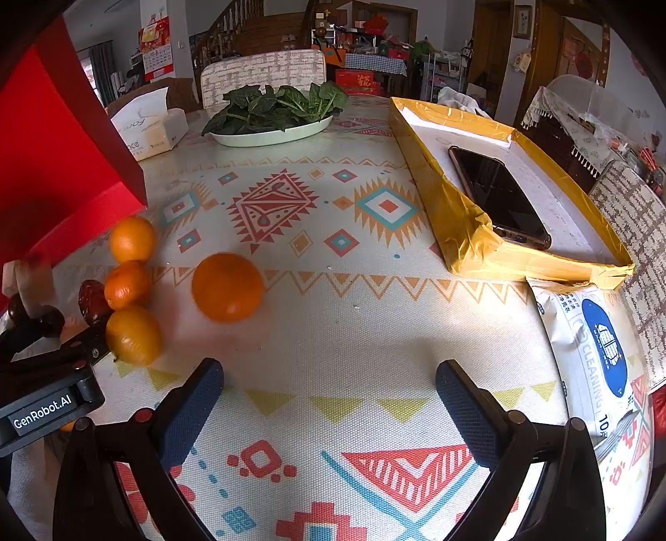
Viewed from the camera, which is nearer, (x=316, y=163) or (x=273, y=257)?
(x=273, y=257)

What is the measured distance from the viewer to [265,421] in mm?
101

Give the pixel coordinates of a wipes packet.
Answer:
(591, 346)

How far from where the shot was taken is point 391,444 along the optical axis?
0.310ft

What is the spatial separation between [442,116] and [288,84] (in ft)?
1.87

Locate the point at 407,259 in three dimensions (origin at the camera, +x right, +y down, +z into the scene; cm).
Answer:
(5.0, -1.8, 15.8)

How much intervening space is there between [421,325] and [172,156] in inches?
14.63

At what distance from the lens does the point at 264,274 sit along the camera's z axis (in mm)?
151

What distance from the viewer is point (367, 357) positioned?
0.12m

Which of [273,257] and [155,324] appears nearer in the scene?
[155,324]

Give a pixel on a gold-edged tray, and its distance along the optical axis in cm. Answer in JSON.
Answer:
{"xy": [458, 233], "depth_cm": 13.3}

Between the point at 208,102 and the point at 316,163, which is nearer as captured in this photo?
the point at 316,163

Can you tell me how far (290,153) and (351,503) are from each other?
0.30 m

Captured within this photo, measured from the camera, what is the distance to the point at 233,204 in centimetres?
19.5

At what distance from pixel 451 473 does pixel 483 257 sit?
11.2 centimetres

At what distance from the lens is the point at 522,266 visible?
123 millimetres

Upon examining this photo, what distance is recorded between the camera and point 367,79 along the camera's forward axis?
1494 millimetres

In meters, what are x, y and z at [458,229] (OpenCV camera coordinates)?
(0.076, -0.034, 0.133)

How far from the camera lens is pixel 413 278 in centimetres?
14.9

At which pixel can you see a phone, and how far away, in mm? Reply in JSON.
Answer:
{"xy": [500, 200], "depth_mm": 184}

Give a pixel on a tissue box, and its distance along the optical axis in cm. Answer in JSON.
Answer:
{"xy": [150, 125], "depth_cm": 25.3}
